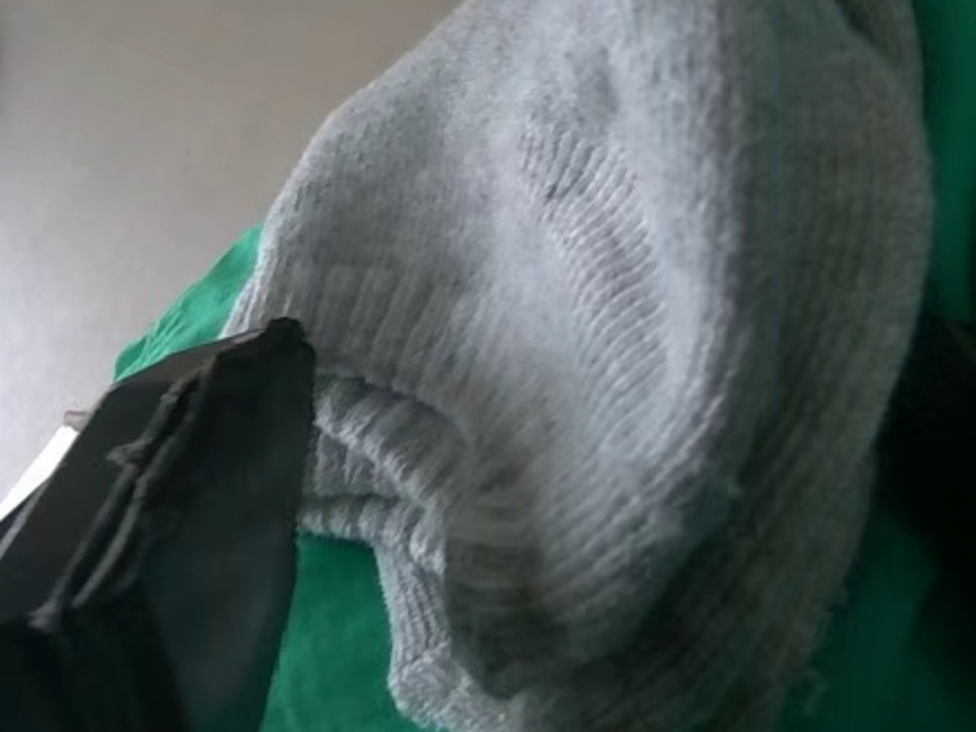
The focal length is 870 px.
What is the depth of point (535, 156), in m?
0.096
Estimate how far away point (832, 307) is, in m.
0.065
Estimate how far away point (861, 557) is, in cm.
7.6
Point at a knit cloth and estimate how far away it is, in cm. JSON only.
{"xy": [595, 258], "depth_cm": 8.0}
